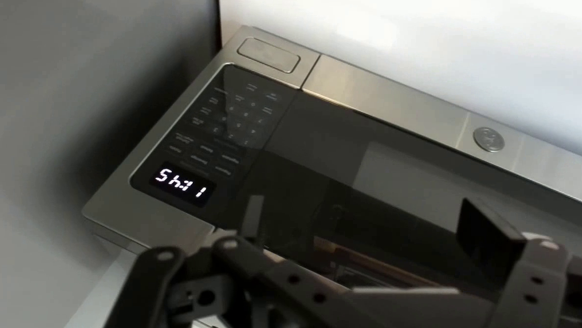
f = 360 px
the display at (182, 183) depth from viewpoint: 0.303 metres.
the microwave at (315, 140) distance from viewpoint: 0.348 metres.
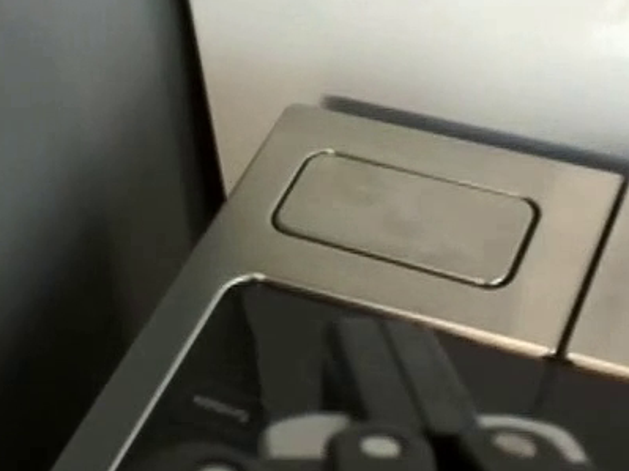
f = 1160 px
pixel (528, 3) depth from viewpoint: 0.304 metres.
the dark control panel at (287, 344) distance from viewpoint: 0.287 metres.
